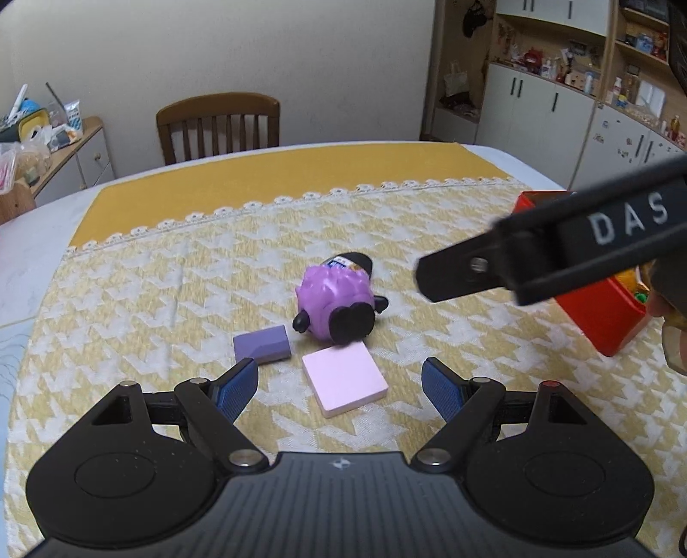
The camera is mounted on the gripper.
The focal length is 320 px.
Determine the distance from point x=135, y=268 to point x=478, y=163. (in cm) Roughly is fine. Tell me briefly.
The actual distance between point x=135, y=268 and point x=478, y=163 is close to 55 cm.
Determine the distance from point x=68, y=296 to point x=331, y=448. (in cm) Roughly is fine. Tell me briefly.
The actual distance between point x=68, y=296 and point x=331, y=448 is close to 29 cm.
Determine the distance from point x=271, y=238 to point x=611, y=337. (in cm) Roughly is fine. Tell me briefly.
The actual distance between point x=271, y=238 and point x=611, y=337 is close to 33 cm.
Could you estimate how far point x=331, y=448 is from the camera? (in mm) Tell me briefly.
Measured from the camera, point x=331, y=448 is 166 mm away.
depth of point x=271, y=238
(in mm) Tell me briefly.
Relative to the camera, point x=271, y=238 sits at a depth of 310 mm.
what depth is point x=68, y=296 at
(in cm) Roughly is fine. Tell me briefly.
The range from the camera to point x=68, y=296 is 23 cm.
